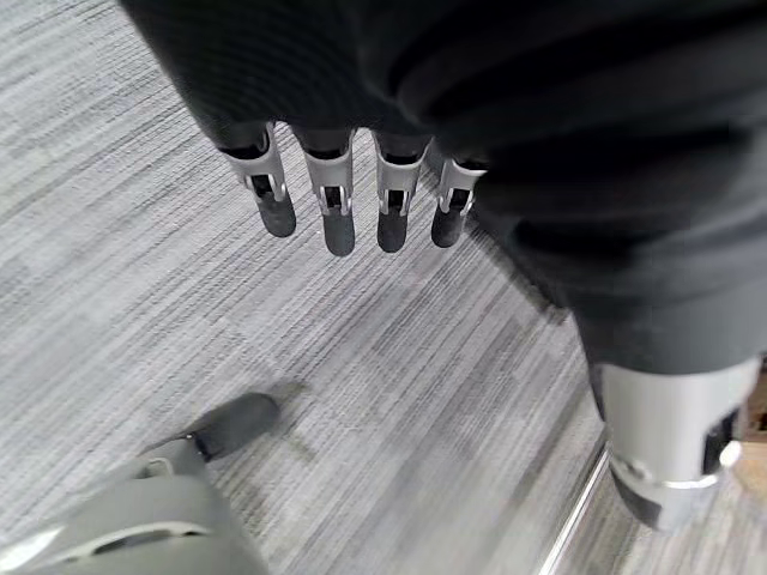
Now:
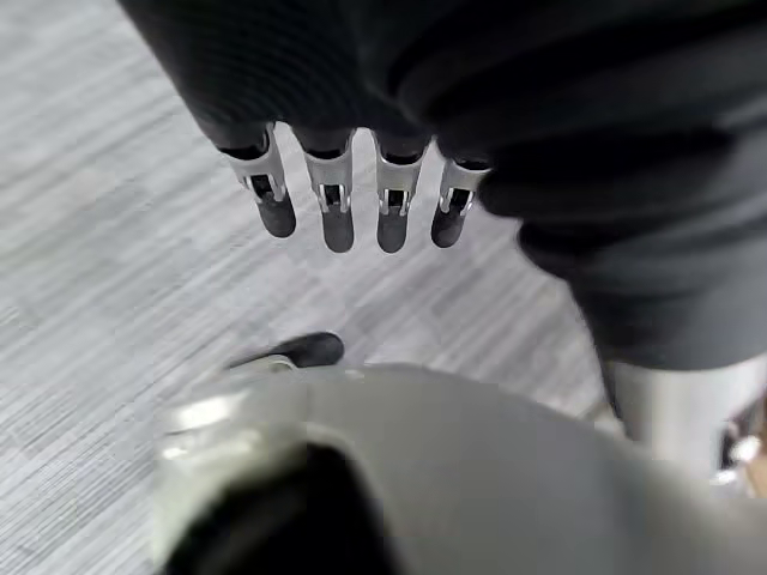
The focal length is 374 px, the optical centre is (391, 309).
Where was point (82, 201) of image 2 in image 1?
out of view
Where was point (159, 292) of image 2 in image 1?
[52, 379]
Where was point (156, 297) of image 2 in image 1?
[48, 385]
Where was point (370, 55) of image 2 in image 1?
on the gripper
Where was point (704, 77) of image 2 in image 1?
on the gripper
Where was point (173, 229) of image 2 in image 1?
[62, 304]
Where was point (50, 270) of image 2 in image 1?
out of view
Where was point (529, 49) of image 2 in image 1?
on the gripper
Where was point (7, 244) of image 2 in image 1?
out of view
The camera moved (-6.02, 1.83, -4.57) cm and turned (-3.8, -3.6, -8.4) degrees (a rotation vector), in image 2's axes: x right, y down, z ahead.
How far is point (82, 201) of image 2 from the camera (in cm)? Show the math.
Same point in image 1: out of view, so can't triangulate
Depth ≈ 51.0 cm
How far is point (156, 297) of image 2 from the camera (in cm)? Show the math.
Same point in image 1: (48, 385)
Lens distortion: small
Without the rotation = (48, 385) rotated by (3.8, 3.6, 8.4) degrees = (86, 310)
Shift in x = 86 - 156 = -70 px
Pixels from centre = 86 - 391 = -305 px
Depth = (focal length * move right - pixels from centre * move ahead) / shift = (374 * (-6.02) - (-305) * (-4.57)) / (-70) = (-2251.48 - 1393.85) / (-70) = -3645.33 / (-70) = 52.1 cm
